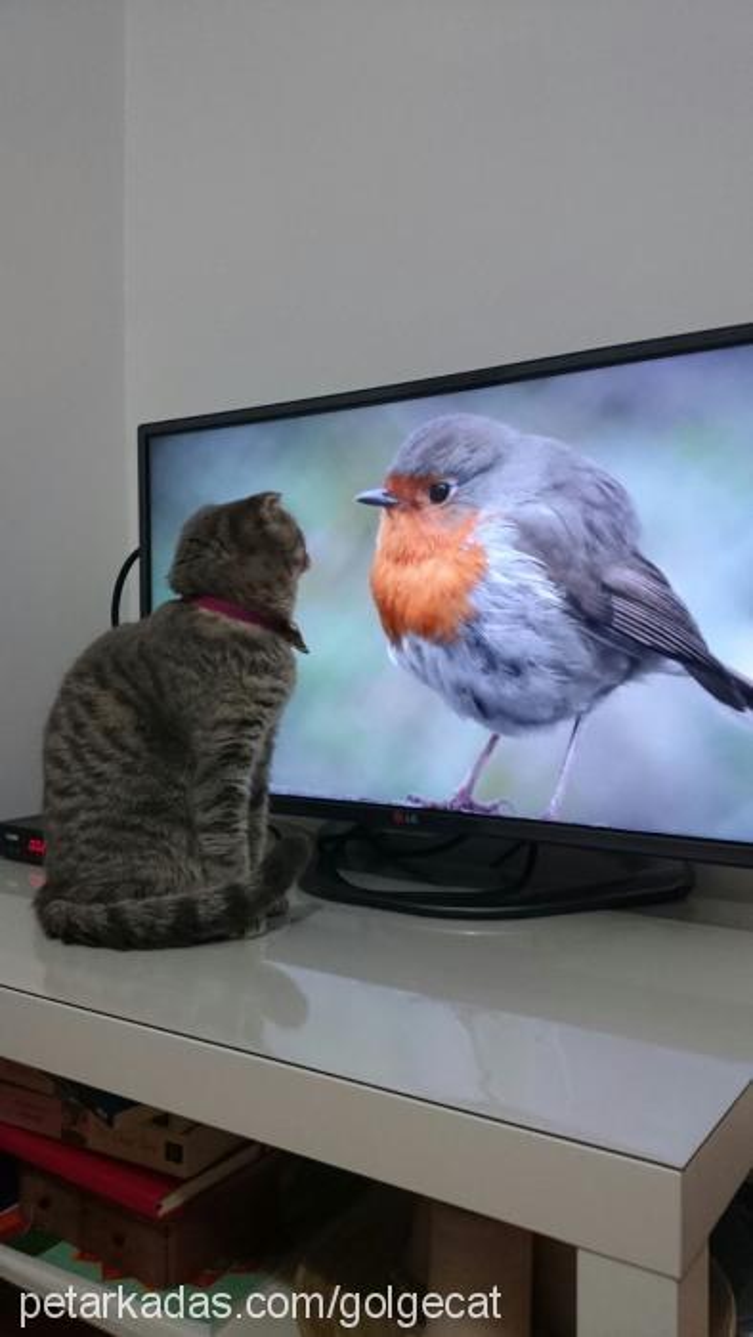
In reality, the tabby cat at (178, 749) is 21.6 centimetres wide.
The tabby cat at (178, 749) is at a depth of 105.8 centimetres.
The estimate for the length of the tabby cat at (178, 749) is 36.0 centimetres.
